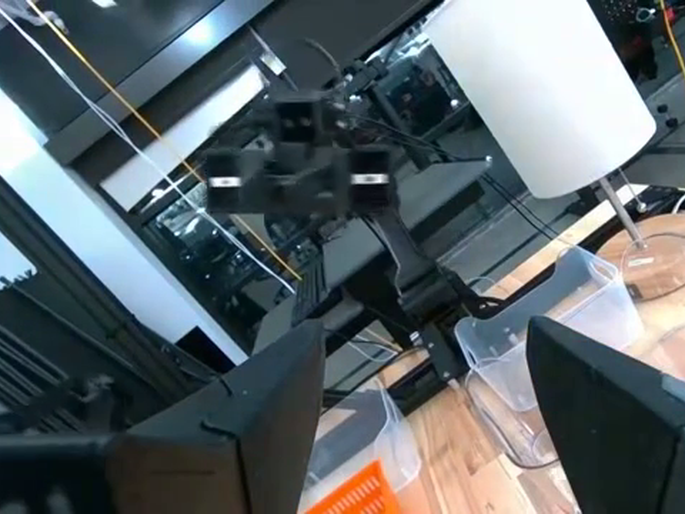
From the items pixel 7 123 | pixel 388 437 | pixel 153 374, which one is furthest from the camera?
pixel 7 123

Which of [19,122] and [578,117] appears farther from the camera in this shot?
[19,122]

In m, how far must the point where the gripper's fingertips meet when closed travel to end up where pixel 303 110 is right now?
0.358

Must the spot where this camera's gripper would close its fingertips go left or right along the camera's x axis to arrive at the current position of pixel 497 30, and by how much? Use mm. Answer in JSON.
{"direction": "right", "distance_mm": 134}

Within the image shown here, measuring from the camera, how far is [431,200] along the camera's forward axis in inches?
43.66

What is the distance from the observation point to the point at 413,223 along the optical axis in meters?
1.048

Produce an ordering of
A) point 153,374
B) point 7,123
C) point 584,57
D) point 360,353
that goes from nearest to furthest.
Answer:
point 584,57
point 153,374
point 360,353
point 7,123

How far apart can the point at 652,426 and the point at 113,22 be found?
12.394 feet

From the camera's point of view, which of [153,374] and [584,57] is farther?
[153,374]

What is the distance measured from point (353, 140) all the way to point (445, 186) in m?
0.750

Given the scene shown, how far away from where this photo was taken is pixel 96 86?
3.228m

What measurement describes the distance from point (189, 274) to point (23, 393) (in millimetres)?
1377

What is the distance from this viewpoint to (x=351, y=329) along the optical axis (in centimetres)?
106.9

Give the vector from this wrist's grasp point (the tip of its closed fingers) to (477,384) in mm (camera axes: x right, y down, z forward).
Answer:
(162, 155, 502)

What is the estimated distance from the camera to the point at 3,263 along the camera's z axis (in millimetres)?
2877

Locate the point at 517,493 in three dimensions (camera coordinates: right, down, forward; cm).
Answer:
(17.0, 23.0, 43.1)

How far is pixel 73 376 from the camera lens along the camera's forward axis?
2.575m

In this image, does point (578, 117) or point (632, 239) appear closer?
point (578, 117)

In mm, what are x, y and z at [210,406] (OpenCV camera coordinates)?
(-18, 21, 66)

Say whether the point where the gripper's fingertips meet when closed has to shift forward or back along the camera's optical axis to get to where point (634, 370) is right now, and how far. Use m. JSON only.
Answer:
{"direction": "back", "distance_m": 0.036}

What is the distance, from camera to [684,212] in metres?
0.588

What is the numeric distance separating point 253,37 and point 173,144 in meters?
0.941

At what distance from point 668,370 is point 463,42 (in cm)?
39.2

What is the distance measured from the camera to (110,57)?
318.7cm

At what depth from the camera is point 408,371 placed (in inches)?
29.37

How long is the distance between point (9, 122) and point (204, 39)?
1.369 meters

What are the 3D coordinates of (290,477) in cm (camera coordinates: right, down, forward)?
(-0.9, 3.8, 8.0)
